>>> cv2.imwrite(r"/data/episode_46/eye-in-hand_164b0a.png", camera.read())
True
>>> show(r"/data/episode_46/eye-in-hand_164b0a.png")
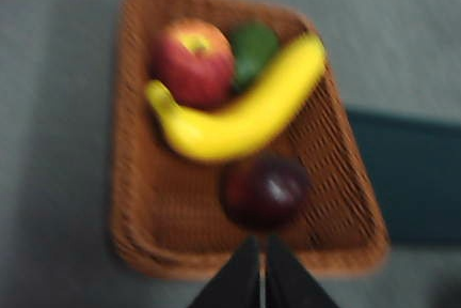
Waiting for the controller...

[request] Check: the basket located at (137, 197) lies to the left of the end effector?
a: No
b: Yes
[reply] b
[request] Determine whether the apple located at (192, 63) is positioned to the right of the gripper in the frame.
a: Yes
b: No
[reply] b
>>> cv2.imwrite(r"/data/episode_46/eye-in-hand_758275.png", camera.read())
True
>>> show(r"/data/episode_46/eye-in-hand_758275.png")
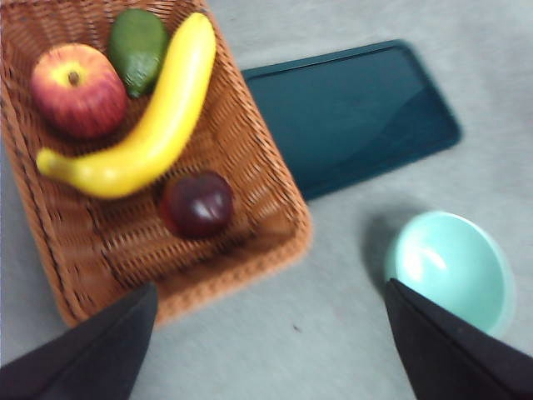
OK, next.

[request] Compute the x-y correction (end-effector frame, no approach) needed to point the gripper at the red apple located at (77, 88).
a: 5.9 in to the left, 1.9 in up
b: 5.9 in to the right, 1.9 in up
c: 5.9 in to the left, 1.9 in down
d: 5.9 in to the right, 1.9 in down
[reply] a
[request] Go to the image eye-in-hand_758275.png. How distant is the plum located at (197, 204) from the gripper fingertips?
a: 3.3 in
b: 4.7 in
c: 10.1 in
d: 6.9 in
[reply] d
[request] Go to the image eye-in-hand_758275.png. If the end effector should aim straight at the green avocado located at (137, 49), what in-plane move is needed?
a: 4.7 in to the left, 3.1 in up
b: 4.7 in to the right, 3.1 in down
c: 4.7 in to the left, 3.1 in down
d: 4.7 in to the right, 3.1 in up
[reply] a
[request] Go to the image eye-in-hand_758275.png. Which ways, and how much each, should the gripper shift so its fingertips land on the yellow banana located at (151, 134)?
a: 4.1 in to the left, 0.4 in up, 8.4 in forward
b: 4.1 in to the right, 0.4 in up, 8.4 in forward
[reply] a
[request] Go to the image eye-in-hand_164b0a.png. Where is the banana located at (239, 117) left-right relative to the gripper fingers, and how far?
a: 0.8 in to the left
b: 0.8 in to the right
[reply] a
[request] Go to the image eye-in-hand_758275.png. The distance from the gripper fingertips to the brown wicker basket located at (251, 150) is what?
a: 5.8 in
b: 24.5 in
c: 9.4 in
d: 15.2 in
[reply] c
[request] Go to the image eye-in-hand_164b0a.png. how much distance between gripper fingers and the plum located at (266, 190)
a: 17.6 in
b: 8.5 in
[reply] b
